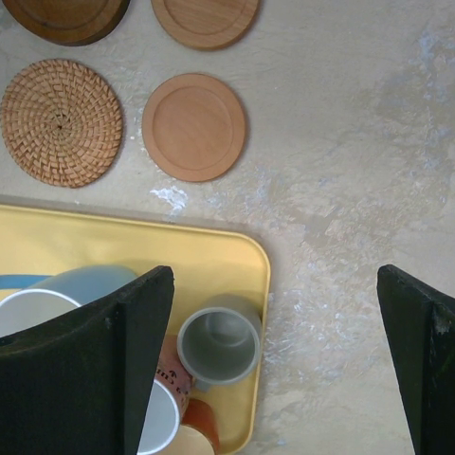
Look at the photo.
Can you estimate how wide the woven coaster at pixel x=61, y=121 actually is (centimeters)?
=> 11.0 centimeters
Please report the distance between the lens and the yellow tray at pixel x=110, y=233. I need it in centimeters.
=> 33.7 centimeters
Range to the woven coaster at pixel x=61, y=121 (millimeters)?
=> 320 millimeters
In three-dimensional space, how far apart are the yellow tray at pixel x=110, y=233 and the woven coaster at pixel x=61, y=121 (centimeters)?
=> 10.5 centimeters
